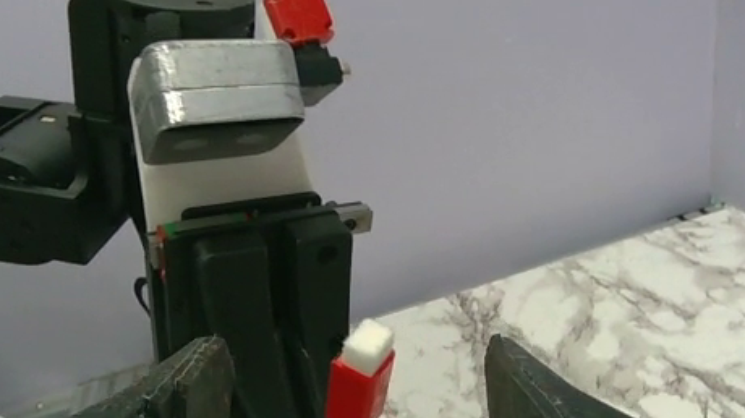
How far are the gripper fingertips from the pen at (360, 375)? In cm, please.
0.8 cm

